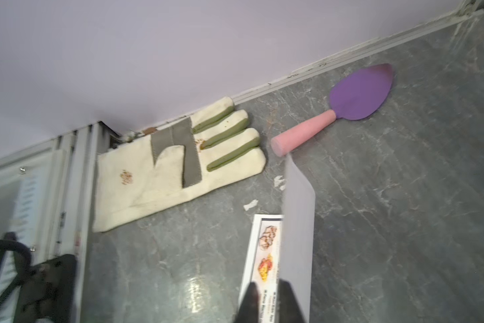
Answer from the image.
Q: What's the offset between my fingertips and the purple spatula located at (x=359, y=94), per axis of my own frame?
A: Right: 5in, then up: 1in, then forward: 11in
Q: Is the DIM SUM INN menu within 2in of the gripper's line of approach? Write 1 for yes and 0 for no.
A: 0
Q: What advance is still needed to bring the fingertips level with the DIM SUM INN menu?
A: 5in
